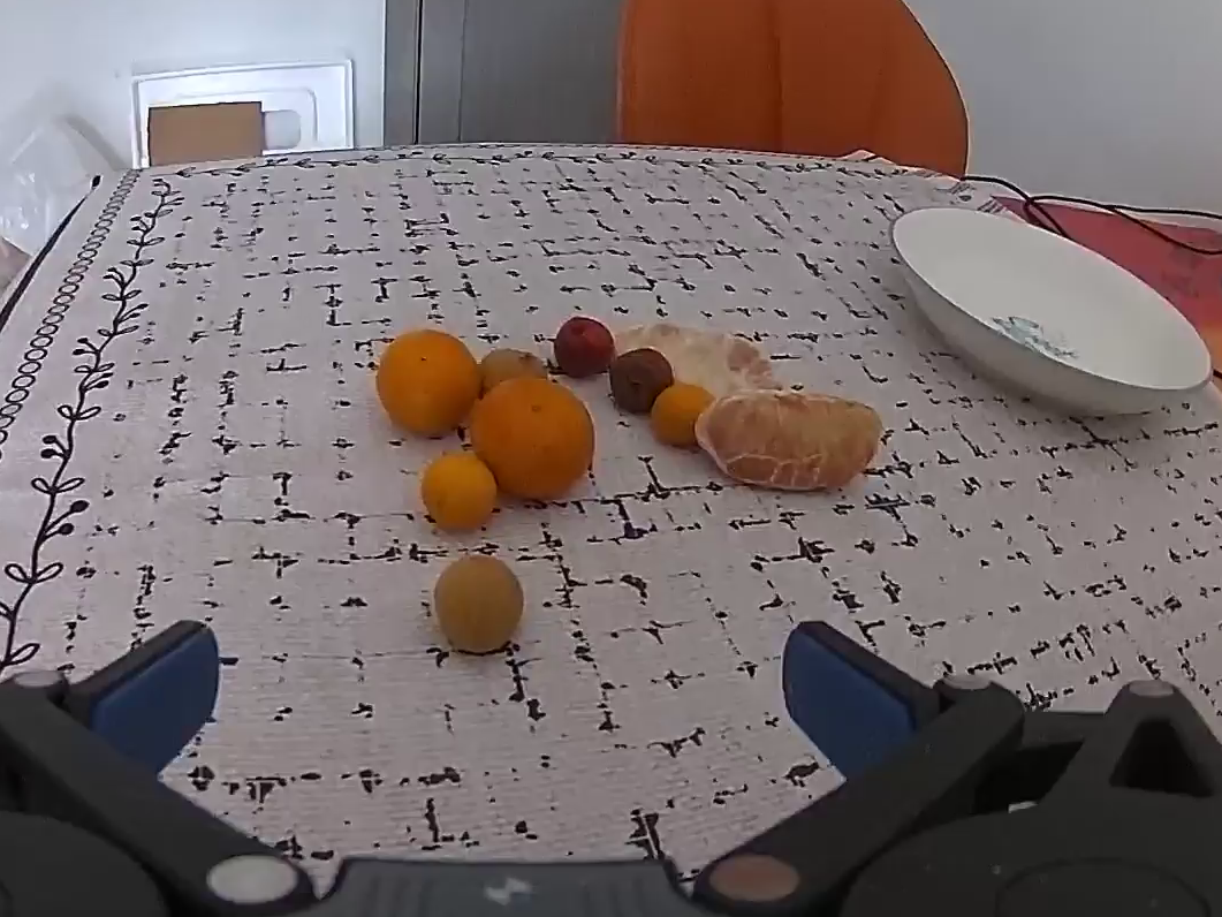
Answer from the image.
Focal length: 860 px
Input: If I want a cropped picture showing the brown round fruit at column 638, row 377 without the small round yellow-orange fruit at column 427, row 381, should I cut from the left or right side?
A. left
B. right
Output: A.
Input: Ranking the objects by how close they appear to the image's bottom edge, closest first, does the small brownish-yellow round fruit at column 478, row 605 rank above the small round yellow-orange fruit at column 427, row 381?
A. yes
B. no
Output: A.
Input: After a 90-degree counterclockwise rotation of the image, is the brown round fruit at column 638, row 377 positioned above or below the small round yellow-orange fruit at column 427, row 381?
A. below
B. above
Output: B.
